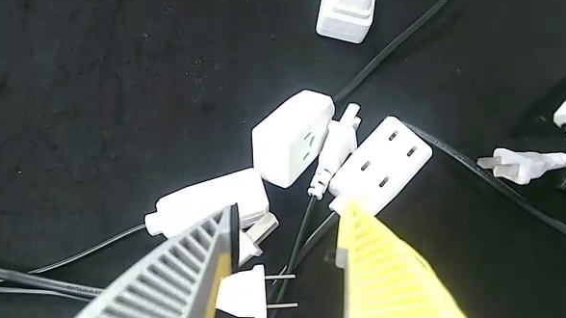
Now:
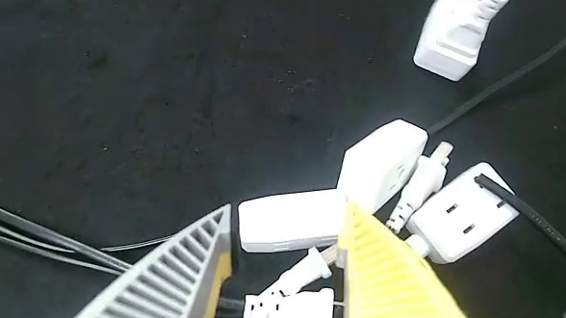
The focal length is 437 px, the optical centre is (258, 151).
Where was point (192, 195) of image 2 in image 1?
[115, 201]
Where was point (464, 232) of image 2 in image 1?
[380, 186]
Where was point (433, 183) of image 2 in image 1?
[346, 145]
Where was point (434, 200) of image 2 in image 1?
[350, 161]
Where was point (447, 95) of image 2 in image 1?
[351, 59]
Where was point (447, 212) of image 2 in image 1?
[361, 170]
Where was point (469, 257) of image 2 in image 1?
[388, 208]
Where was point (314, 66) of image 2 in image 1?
[219, 52]
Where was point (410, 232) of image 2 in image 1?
[333, 195]
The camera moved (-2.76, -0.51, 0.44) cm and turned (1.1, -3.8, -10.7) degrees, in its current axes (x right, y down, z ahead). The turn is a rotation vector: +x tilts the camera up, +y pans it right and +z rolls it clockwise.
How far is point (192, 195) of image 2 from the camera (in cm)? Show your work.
Same point in image 1: (115, 201)
Lens distortion: small
Corrected for the turn = (115, 201) rotated by (-1.1, 3.8, 10.7) degrees = (139, 184)
Shift in x = 139 - 192 = -53 px
Pixels from centre = 139 - 258 = -119 px
Depth = (focal length * move right - pixels from centre * move ahead) / shift = (437 * (-2.76) - (-119) * 0.44) / (-53) = (-1206.12 - (-52.36)) / (-53) = -1153.76 / (-53) = 21.8 cm
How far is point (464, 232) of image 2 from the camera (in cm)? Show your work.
Same point in image 1: (380, 186)
Lens distortion: small
Corrected for the turn = (380, 186) rotated by (-1.1, 3.8, 10.7) degrees = (402, 221)
Shift in x = 402 - 464 = -62 px
Pixels from centre = 402 - 258 = 144 px
Depth = (focal length * move right - pixels from centre * move ahead) / shift = (437 * (-2.76) - 144 * 0.44) / (-62) = (-1206.12 - 63.36) / (-62) = -1269.48 / (-62) = 20.5 cm
